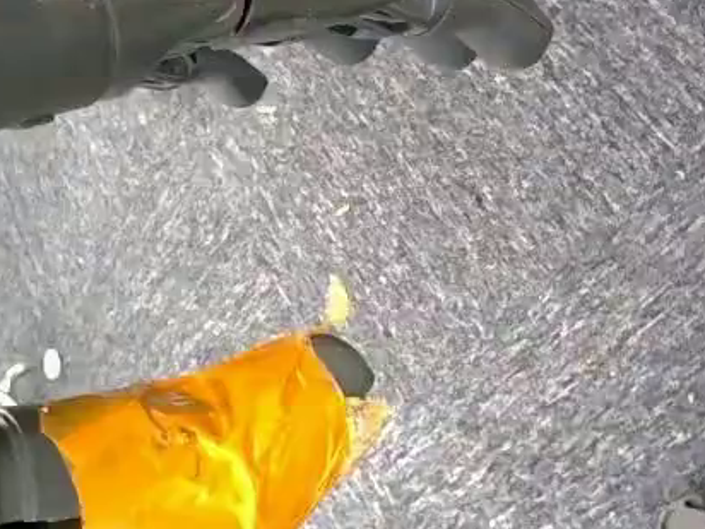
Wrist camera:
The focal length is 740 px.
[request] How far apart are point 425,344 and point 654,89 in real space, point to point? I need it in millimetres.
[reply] 268 millimetres.
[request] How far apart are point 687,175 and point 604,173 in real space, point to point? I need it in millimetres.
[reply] 56 millimetres.
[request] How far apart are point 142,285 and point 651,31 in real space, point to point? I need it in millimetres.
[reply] 627 millimetres.
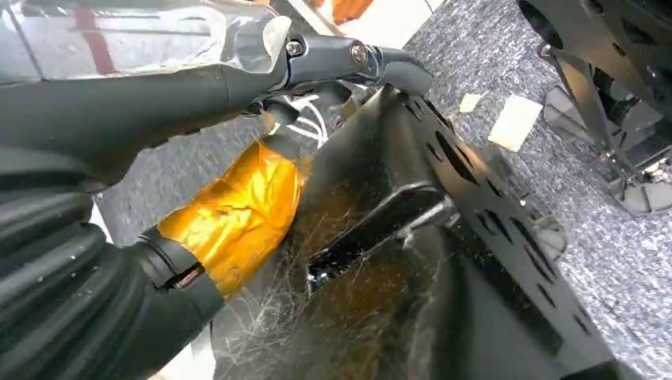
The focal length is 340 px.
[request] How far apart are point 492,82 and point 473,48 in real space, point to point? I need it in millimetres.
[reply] 69 millimetres.
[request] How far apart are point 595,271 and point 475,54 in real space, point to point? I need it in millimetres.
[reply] 393 millimetres.
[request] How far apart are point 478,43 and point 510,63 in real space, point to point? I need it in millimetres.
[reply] 66 millimetres.
